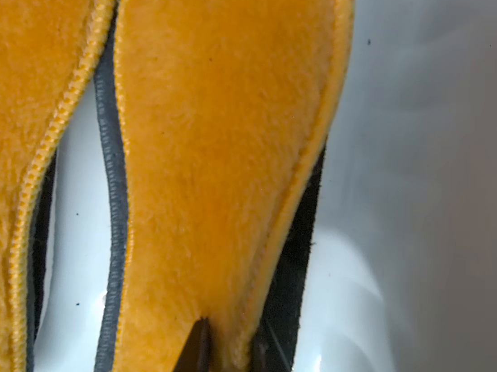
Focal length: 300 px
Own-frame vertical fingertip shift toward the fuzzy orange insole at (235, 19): up
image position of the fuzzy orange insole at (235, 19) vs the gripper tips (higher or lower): higher
